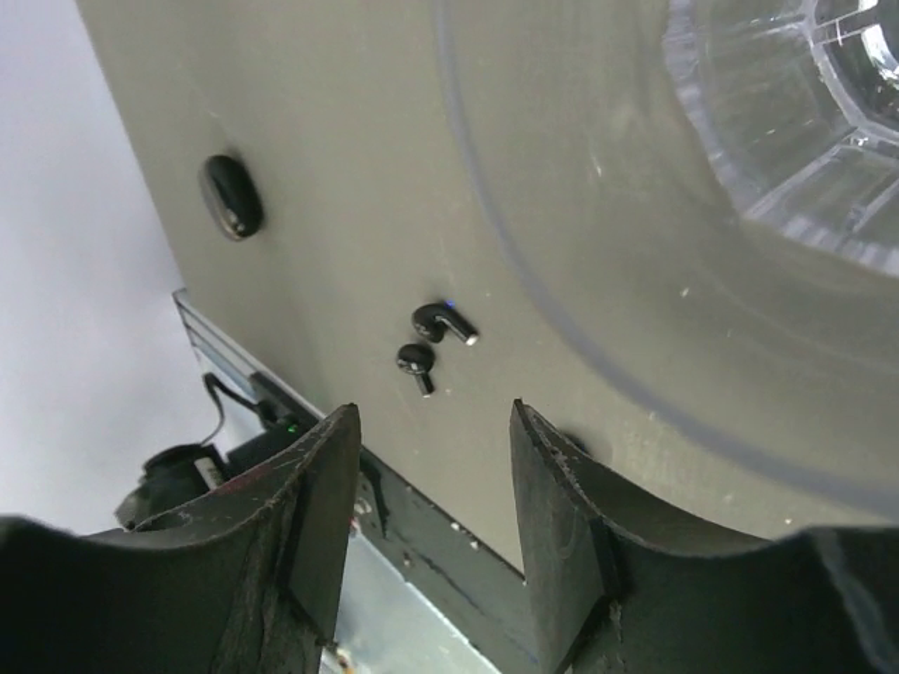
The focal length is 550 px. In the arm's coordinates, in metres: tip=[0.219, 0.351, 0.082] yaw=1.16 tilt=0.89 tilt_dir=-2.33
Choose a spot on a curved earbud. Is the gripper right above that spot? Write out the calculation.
Curved earbud: at (431, 319)
Where the gripper would land: (588, 327)
Offset right in the image ≈ -0.072 m
Offset up in the image ≈ -0.028 m
Image right, in the arm's axes = (cos(yaw), sin(yaw)) = (cos(1.16), sin(1.16)) = (0.399, 0.917)
Image up, in the arm's axes = (-sin(yaw), cos(yaw)) = (-0.917, 0.399)
Move = offset right × image right + offset up × image up = -0.072 × (0.399, 0.917) + (-0.028) × (-0.917, 0.399) = (-0.003, -0.077) m
New position = tip + move = (0.219, 0.351) + (-0.003, -0.077) = (0.216, 0.274) m
Length of the move = √((-0.003)² + (-0.077)²) = 0.077 m
Lined up (within 0.02 m)? 0.077 ≥ 0.02, so no
